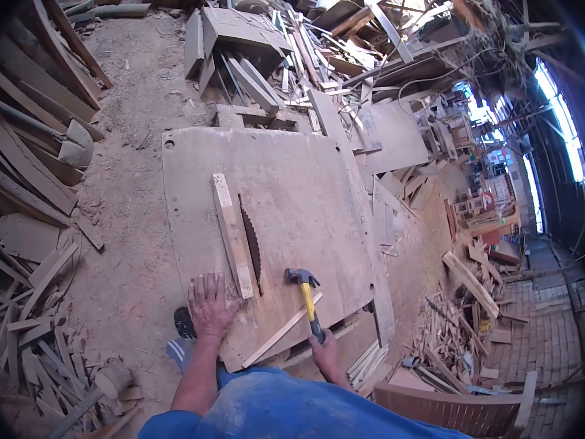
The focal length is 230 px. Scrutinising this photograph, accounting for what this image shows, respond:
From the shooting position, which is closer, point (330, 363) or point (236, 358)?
point (330, 363)

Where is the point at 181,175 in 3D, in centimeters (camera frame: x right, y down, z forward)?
(-31.1, -12.6, 57.1)

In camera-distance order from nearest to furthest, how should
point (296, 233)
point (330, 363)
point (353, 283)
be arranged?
point (330, 363) < point (296, 233) < point (353, 283)

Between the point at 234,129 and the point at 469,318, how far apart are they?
16.690 ft

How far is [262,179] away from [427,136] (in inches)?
101.44

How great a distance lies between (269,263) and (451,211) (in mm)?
5038

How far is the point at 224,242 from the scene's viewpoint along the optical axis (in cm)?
59.0

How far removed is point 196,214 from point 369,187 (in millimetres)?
1900

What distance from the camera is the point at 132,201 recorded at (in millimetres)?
1082

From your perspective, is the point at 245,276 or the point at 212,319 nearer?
the point at 212,319

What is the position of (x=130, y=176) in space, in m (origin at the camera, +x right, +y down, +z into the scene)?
(-0.956, -0.261, 1.059)

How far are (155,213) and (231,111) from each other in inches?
31.36

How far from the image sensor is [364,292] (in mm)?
882

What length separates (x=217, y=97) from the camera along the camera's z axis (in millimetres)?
1404

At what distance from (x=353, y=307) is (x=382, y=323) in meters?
0.388

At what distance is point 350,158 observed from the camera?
1.198 m

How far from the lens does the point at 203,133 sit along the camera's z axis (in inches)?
24.57

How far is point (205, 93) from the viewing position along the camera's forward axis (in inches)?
53.28

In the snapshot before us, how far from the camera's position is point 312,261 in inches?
30.21

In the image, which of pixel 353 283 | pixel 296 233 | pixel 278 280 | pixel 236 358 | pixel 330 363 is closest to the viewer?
pixel 330 363

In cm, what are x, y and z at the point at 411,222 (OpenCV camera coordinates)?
(173.1, 4.1, 293.8)

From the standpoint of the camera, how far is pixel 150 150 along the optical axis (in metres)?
1.140

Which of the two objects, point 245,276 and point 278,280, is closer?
point 245,276
